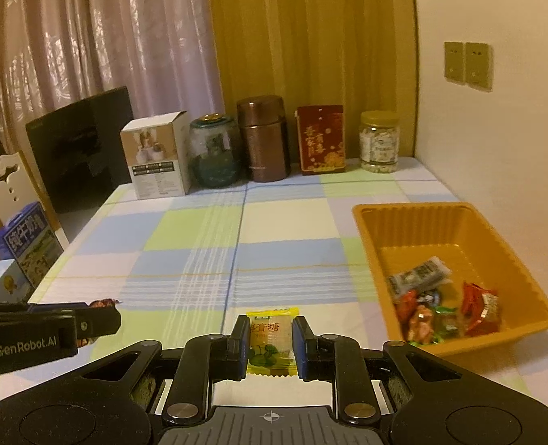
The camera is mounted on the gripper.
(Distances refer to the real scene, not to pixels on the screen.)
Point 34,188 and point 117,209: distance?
That's roughly 1024 mm.
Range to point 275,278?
The camera is 428 mm from point 275,278.
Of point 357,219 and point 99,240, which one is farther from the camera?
Point 99,240.
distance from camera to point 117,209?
Close to 682 mm.
